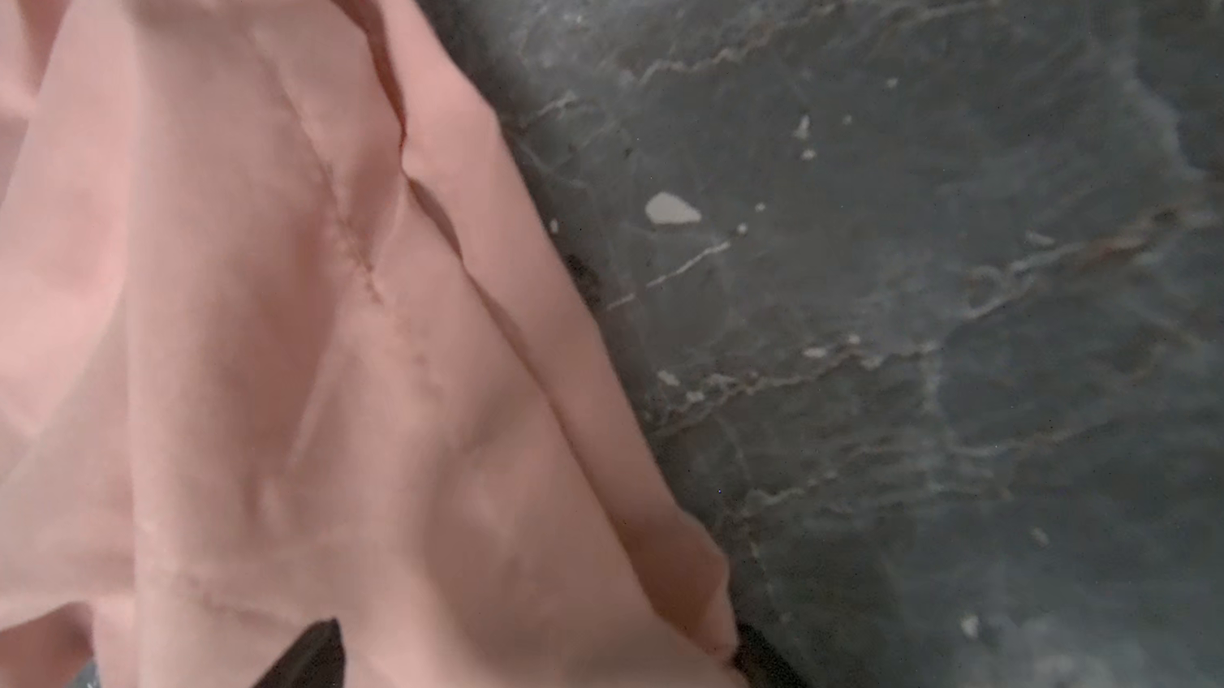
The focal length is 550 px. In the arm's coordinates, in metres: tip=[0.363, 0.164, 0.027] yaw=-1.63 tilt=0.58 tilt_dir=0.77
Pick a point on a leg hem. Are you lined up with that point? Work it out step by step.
Leg hem: pixel (673, 610)
Spot straight below the gripper: (539, 642)
Error right in the image: about 0.022 m
Error up in the image: about 0.006 m
Image right, in the arm's axes = (cos(yaw), sin(yaw)) = (cos(-1.63), sin(-1.63)) = (-0.059, -0.998)
Image up, in the arm's axes = (-sin(yaw), cos(yaw)) = (0.998, -0.059)
Move = error right * image right + error up * image up = 0.022 * (-0.059, -0.998) + 0.006 * (0.998, -0.059) = (0.005, -0.022) m
Goal = tip + move = (0.363, 0.164) + (0.005, -0.022) = (0.368, 0.142) m
Length of the move = sqrt(0.005^2 + (-0.022)^2) = 0.023 m
Lined up (within 0.02 m)? 0.023 >= 0.02, so no
